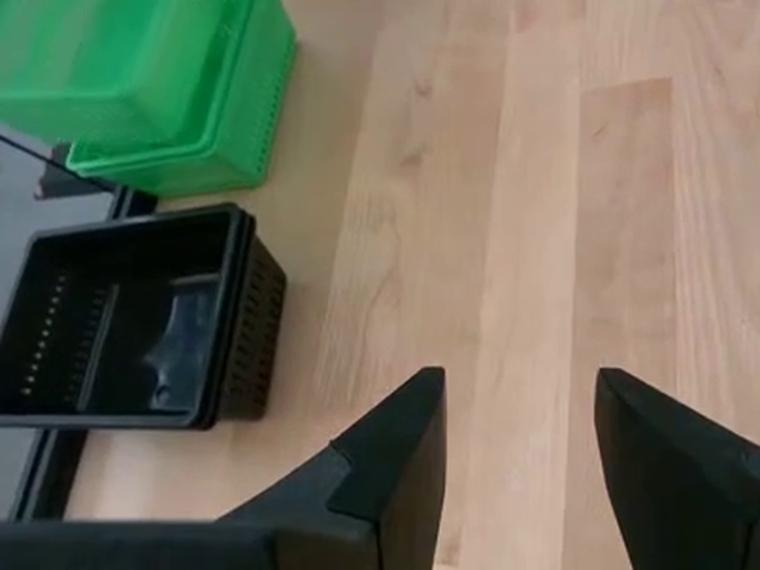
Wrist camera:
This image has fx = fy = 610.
Q1. Where would the green basket at pixel (83, 51) land, top or bottom, once the image is given a quarter-turn counterclockwise?
A1. bottom

Q2. If the green basket at pixel (83, 51) were pushed a little toward the right edge of the frame, would it get farther from the centre?
A2. no

